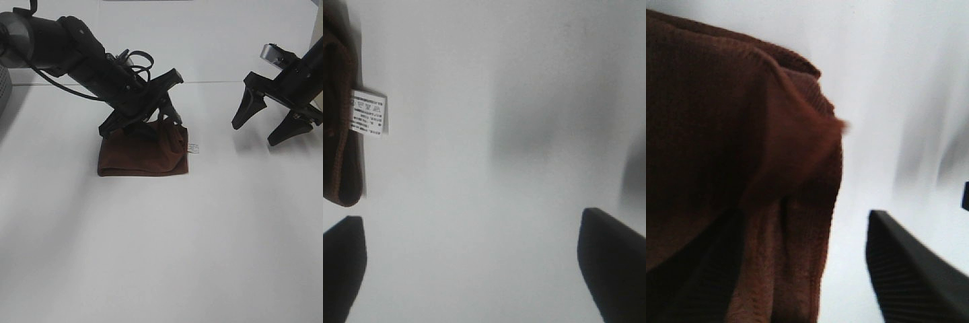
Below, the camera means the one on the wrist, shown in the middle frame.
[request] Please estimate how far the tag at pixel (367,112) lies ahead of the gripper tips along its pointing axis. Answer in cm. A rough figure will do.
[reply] 10 cm more.
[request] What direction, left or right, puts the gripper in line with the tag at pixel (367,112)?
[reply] Left for the tag at pixel (367,112).
